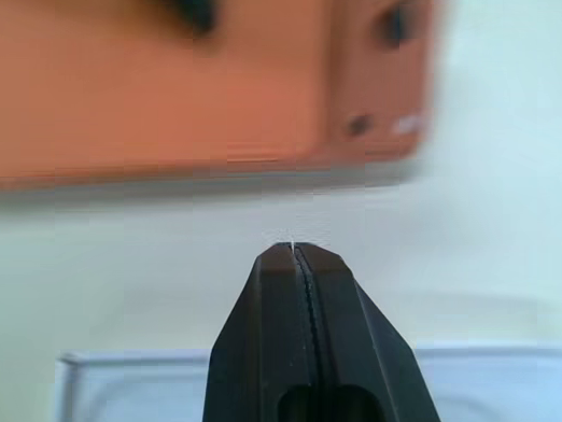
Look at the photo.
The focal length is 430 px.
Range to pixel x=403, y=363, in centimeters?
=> 6.4 centimeters
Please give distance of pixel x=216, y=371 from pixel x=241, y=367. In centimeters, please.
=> 0.4 centimeters
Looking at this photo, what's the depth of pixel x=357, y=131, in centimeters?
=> 16.9 centimeters
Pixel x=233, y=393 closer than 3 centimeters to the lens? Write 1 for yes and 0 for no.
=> 0
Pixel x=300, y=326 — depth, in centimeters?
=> 6.6 centimeters
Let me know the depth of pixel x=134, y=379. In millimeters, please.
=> 120 millimeters
